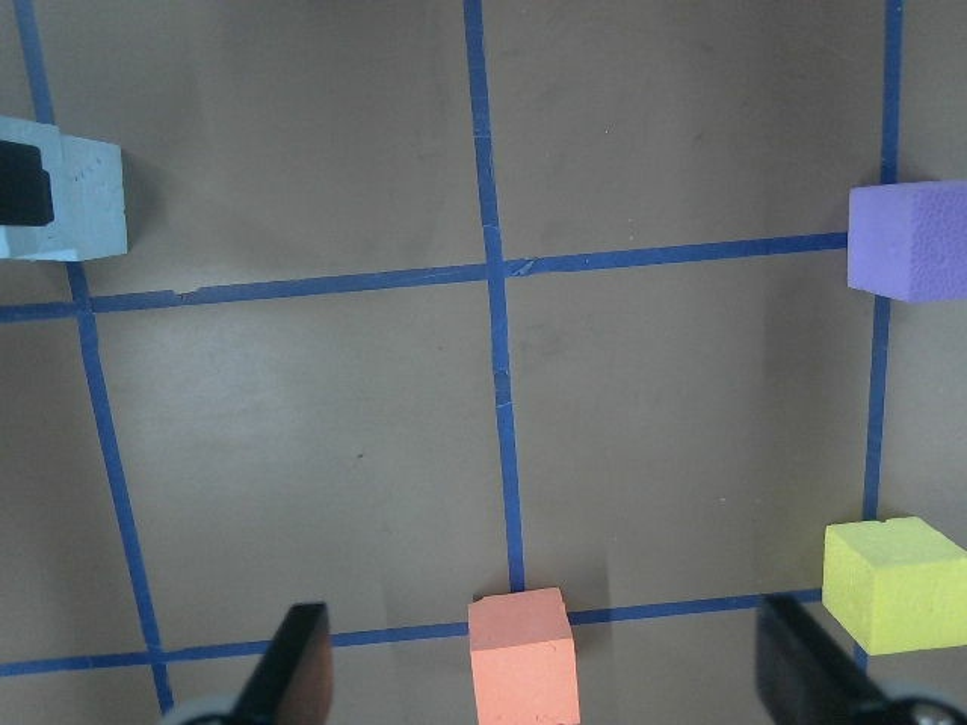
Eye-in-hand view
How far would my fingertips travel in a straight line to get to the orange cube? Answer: 27.6 cm in a straight line.
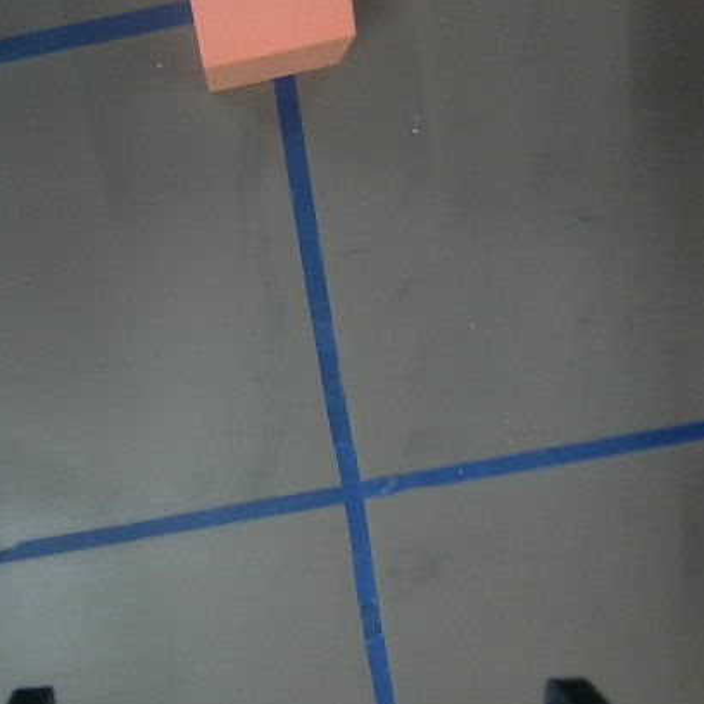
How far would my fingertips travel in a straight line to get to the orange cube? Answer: 24.4 cm in a straight line.
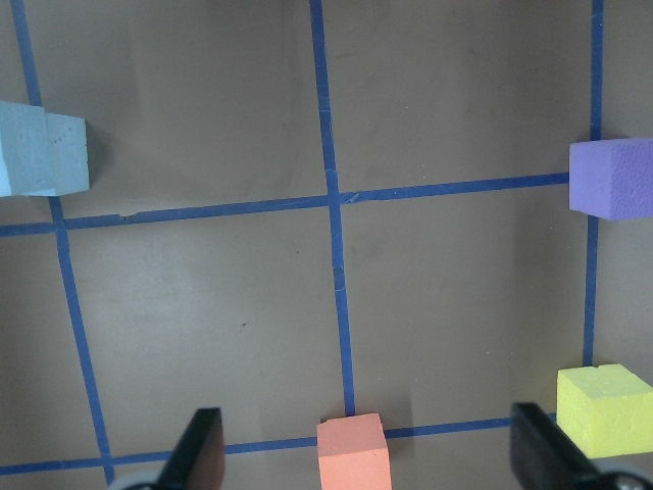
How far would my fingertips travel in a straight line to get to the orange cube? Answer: 28.3 cm in a straight line.
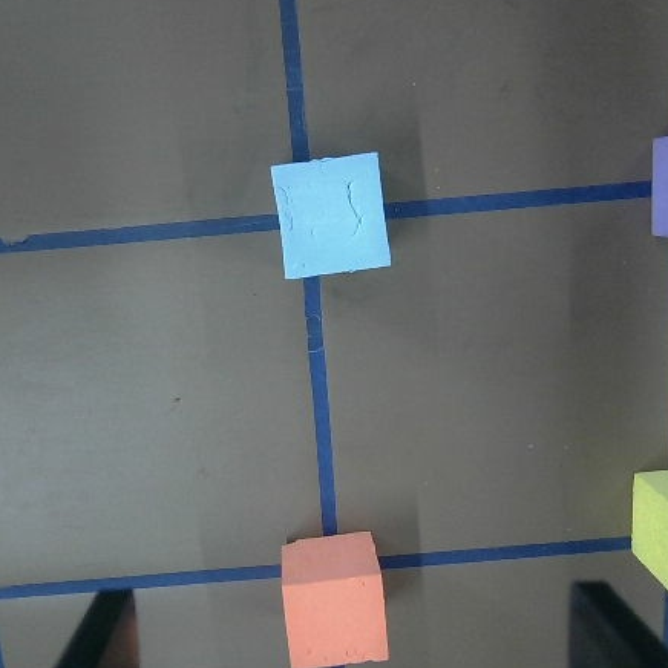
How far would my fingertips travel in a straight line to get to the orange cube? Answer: 29.0 cm in a straight line.
